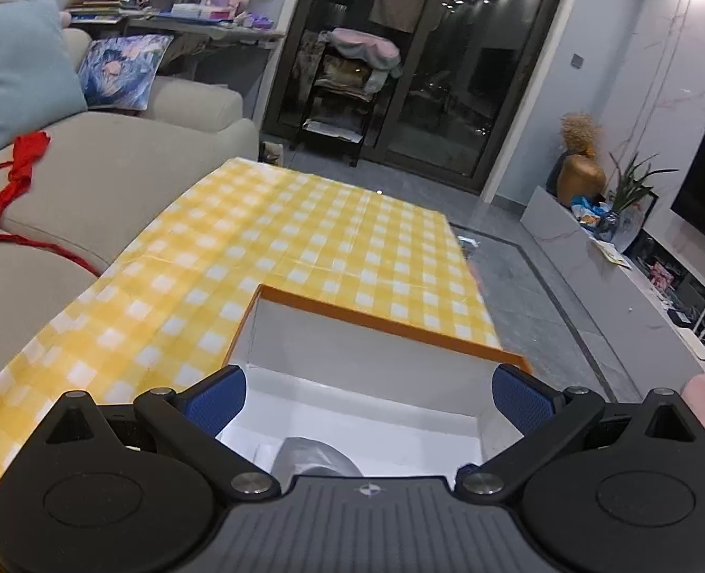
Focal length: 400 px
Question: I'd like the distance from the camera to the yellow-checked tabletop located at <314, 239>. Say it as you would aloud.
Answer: sixty-nine centimetres

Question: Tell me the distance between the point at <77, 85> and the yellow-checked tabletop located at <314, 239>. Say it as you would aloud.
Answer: ninety centimetres

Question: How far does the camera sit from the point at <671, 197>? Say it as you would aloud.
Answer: one hundred forty-eight centimetres

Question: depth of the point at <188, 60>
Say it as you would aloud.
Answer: one hundred eighty-eight centimetres

